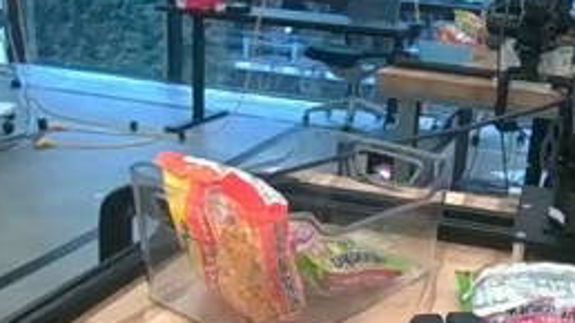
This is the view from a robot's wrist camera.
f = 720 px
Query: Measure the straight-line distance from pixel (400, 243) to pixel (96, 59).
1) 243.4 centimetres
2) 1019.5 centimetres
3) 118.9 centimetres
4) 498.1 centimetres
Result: 4
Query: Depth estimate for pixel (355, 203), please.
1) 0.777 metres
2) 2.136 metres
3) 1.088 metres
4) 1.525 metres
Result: 1
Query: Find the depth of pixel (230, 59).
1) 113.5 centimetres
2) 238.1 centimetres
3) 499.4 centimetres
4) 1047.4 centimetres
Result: 3
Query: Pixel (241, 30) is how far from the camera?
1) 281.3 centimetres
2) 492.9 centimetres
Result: 2
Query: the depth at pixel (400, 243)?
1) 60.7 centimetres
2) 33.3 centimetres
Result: 1
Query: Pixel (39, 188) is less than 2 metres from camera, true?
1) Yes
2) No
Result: 2
